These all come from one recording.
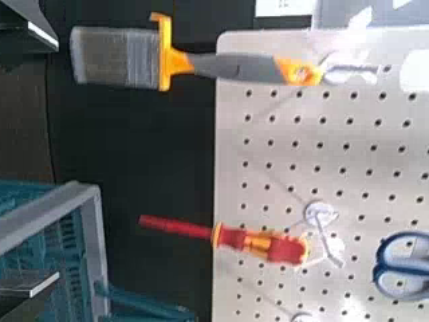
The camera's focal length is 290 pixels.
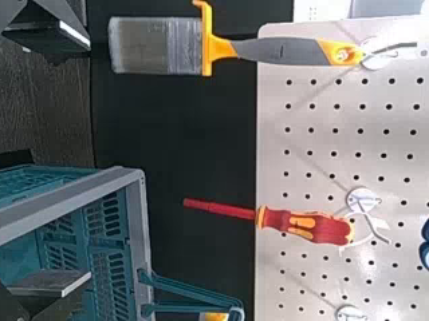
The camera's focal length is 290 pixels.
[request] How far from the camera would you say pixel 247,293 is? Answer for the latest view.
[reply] 451 mm.
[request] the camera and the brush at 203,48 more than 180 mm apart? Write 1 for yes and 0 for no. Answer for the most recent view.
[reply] 1
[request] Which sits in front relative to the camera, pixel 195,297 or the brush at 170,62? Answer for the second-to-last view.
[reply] That would be the brush at 170,62.
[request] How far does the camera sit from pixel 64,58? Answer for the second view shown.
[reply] Approximately 415 mm.
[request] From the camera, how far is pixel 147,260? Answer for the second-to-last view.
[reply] I'd estimate 459 mm.
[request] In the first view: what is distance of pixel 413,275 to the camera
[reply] Roughly 274 mm.
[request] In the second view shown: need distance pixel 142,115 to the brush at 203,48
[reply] Looks like 183 mm.
